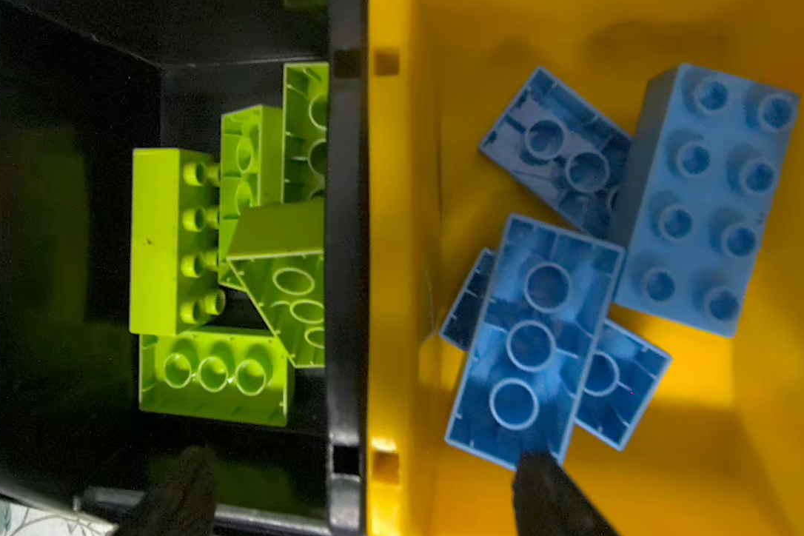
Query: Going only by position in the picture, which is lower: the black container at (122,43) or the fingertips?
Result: the fingertips
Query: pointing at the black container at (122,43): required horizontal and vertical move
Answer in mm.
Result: left by 95mm; up by 52mm
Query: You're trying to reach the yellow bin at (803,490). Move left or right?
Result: right
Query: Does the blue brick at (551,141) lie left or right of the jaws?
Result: right
